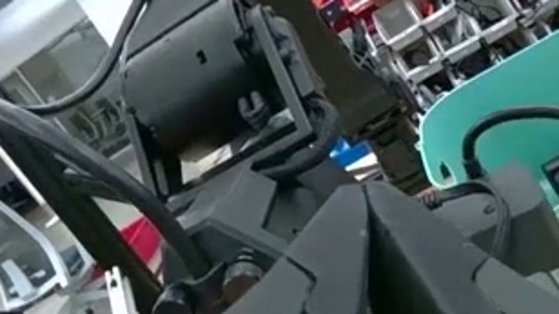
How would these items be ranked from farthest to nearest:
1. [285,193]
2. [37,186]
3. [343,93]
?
1. [37,186]
2. [343,93]
3. [285,193]

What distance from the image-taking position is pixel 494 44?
2149mm

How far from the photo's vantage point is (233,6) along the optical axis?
0.245 meters

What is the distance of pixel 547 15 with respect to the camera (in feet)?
6.954

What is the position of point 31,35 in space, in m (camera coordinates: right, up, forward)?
(-2.087, 1.032, 4.945)

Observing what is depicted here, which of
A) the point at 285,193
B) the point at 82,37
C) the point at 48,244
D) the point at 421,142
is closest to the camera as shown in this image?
the point at 285,193

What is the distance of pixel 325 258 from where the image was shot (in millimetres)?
75

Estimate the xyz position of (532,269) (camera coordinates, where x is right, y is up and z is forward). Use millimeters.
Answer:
(112, -49, 258)

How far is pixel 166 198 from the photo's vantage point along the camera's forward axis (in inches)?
9.77

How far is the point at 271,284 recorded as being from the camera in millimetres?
69

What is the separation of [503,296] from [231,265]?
128 mm

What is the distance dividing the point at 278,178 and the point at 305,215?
0.018 m

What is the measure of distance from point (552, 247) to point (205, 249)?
155 millimetres

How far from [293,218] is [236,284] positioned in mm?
40

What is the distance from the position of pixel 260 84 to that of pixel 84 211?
53.4 cm

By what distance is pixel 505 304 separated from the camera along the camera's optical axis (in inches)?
2.46

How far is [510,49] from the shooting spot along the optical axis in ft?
7.049

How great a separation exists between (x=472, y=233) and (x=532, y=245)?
2.6cm

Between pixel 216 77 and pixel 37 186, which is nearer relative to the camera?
pixel 216 77

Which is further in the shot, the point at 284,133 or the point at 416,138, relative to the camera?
the point at 416,138

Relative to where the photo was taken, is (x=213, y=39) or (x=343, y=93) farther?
(x=343, y=93)

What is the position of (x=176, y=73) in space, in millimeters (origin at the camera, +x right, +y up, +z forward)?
(-42, 35, 244)

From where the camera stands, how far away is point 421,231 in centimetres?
8.3
